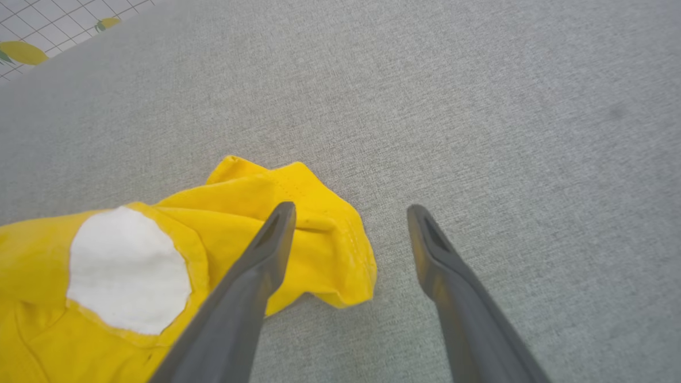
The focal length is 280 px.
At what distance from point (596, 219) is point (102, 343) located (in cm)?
24.9

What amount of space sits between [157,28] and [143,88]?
0.087 m

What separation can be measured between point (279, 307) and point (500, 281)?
0.102 m

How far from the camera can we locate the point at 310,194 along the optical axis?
0.146 meters

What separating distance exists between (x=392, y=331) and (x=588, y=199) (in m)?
0.111

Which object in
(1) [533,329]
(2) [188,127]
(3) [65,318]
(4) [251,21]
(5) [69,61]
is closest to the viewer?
(1) [533,329]

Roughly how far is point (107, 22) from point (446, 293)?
966 millimetres

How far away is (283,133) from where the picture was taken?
0.173m

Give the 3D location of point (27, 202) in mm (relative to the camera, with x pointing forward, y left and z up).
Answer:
(199, 228, -8)

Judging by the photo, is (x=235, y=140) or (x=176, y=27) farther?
(x=176, y=27)

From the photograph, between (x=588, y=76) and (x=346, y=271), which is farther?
(x=588, y=76)

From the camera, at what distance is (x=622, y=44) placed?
15.8 cm

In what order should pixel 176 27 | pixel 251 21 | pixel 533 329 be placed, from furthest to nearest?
pixel 176 27 → pixel 251 21 → pixel 533 329

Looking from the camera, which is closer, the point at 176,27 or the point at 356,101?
the point at 356,101

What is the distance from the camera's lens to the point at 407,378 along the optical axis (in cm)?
12.2

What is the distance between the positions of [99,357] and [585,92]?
29.1cm

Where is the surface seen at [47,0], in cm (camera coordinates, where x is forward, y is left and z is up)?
(60.5, 67.5, 43.9)

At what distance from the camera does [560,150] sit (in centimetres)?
14.2

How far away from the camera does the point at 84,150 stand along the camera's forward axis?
0.674ft

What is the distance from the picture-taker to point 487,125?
153mm

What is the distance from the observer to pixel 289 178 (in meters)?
0.149

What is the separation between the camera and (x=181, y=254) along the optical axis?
0.132 meters

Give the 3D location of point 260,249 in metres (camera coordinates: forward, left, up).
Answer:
(0.083, 0.023, -0.017)
